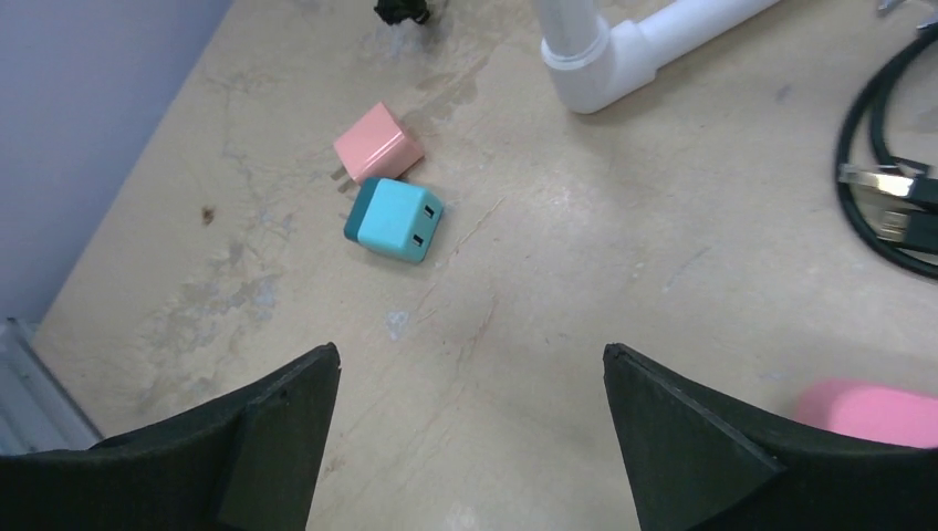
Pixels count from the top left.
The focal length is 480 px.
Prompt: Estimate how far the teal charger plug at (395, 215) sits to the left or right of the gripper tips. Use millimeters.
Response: Left 44 millimeters

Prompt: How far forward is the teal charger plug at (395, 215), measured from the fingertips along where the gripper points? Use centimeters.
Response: Around 12.4 centimeters

